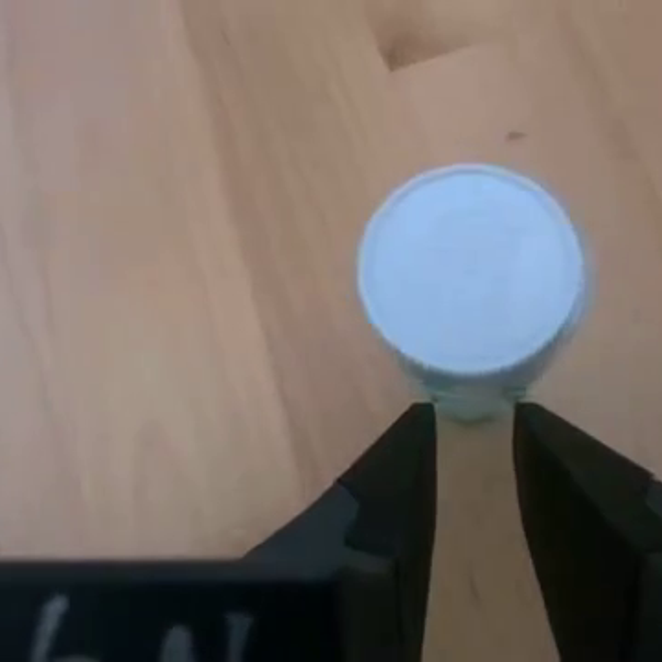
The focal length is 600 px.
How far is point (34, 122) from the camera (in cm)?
15.6
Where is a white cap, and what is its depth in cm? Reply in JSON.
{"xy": [469, 256], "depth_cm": 7.0}
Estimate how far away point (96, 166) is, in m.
0.151
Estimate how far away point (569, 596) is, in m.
0.079
